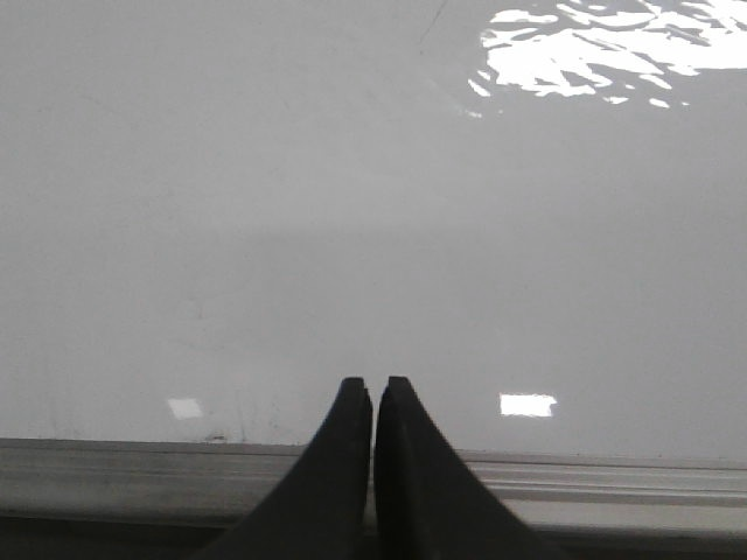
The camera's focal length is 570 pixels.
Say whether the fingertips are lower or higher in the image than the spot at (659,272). Lower
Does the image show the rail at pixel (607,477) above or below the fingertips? Below
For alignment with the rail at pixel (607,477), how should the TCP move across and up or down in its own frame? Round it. 6 centimeters to the right, 4 centimeters down
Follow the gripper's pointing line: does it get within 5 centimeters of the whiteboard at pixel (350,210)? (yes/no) Yes
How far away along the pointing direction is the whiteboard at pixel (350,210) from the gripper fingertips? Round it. 7 centimeters
